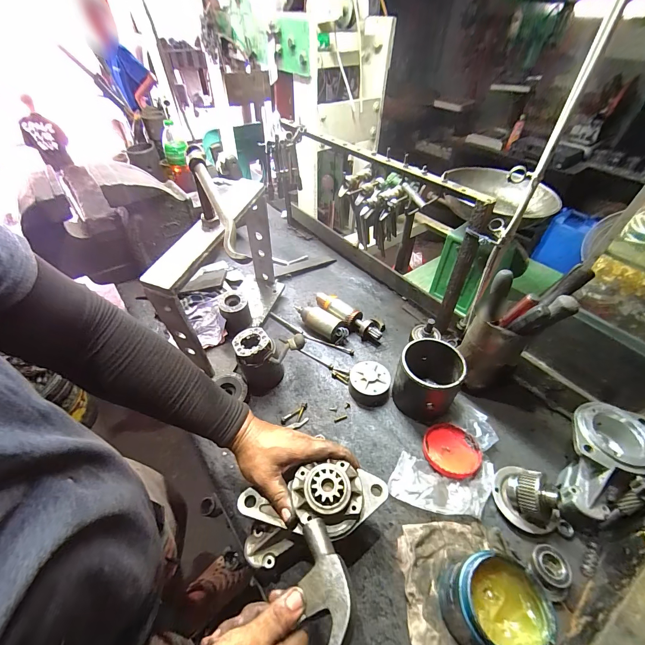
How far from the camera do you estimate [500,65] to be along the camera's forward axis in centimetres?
208.6

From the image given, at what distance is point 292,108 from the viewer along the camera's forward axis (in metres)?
1.148

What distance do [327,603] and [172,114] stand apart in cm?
178.1

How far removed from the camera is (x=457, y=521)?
0.461 metres

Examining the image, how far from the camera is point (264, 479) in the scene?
1.324 feet

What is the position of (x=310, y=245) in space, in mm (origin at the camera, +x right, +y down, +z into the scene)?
(-40, -249, 1020)

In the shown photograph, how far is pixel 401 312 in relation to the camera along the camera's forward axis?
0.790 meters

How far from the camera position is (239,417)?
0.437m

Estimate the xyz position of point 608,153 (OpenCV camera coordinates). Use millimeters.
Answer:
(1850, -1093, 2024)

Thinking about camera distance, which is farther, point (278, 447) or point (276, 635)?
point (278, 447)

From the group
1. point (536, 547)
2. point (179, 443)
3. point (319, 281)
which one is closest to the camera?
point (536, 547)

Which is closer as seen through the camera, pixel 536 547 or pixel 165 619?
pixel 536 547

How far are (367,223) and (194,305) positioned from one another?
1.489ft

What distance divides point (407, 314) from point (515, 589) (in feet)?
1.756

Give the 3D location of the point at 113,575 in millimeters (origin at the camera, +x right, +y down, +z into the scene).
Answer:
(-201, 243, 301)

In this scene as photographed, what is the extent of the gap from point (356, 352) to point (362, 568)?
38.4 centimetres

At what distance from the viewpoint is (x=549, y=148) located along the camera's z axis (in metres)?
0.412

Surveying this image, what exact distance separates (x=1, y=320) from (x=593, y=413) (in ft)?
2.550

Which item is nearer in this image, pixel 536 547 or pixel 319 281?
pixel 536 547

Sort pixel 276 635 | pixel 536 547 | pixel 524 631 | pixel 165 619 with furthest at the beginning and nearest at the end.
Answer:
pixel 165 619, pixel 536 547, pixel 524 631, pixel 276 635

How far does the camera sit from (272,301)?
2.577ft

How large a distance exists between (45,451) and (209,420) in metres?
0.182

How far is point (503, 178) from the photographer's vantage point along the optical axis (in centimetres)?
74.9
